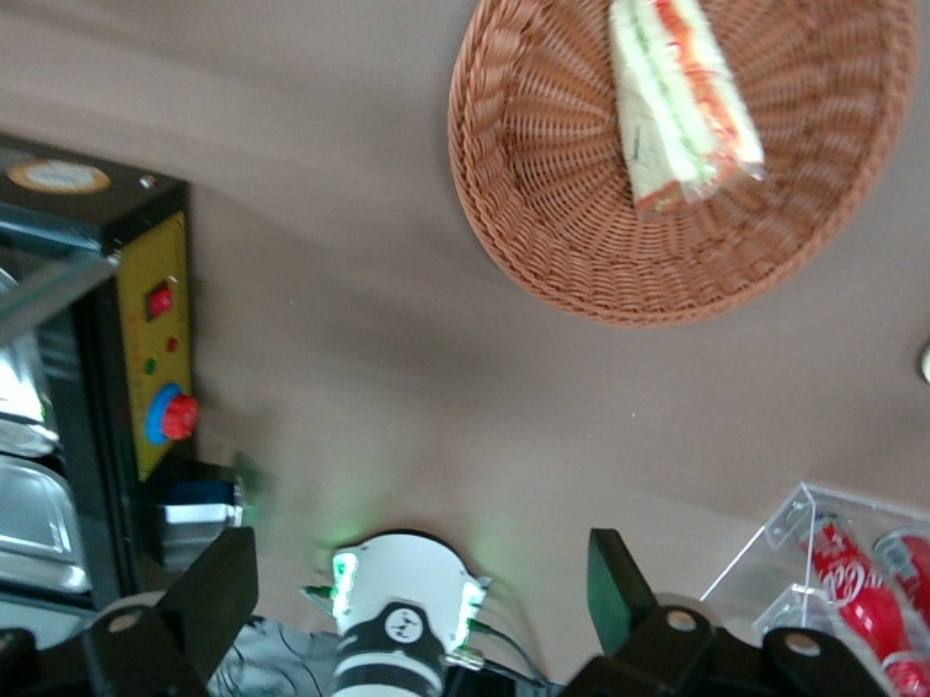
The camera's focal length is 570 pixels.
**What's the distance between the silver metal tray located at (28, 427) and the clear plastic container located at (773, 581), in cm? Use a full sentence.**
Measured in 3D, the distance from the silver metal tray located at (28, 427) to the clear plastic container located at (773, 581) is 77.1 centimetres.

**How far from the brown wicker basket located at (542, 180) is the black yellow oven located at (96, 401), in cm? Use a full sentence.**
The real-world distance between the black yellow oven located at (96, 401) and the brown wicker basket located at (542, 180) is approximately 38.6 centimetres.

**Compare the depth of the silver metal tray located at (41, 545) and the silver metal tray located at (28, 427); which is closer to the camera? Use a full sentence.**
Of the silver metal tray located at (28, 427) and the silver metal tray located at (41, 545), the one nearer the lens is the silver metal tray located at (28, 427).

